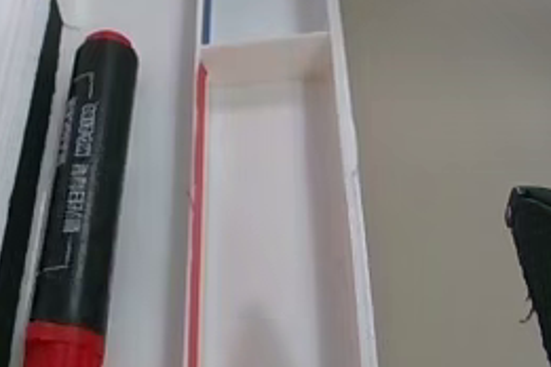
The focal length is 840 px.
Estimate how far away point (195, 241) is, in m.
0.207
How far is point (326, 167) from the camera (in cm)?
21.3
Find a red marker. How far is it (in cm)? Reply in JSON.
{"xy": [70, 313], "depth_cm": 19.2}
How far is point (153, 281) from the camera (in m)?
0.205
